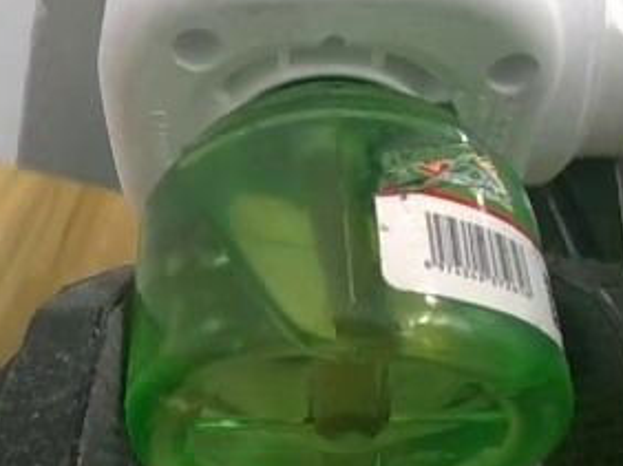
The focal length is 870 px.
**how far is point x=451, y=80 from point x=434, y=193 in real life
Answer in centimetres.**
~2.4 centimetres

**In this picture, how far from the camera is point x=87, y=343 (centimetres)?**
~7.9 centimetres

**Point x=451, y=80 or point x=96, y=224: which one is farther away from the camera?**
point x=96, y=224

